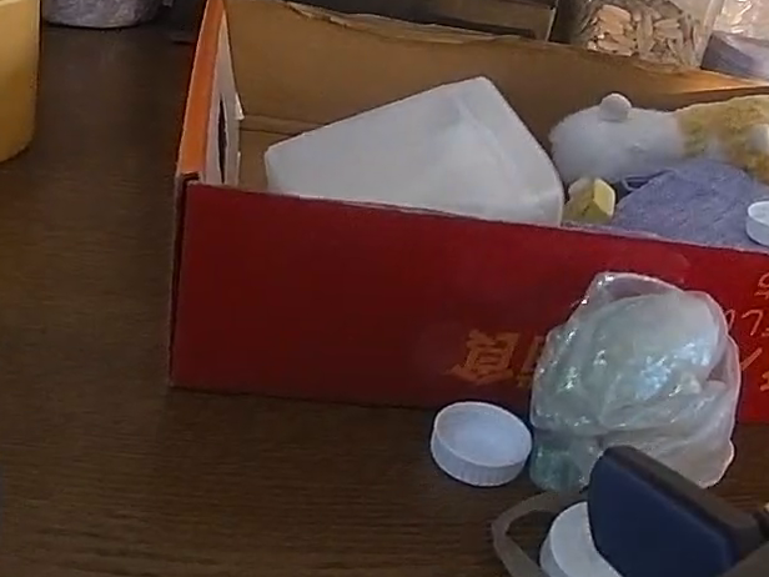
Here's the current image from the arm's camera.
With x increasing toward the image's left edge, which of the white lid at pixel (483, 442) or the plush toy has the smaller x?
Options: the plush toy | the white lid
the plush toy

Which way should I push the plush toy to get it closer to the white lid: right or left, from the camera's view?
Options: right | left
left

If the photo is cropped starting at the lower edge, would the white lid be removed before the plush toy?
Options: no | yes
yes

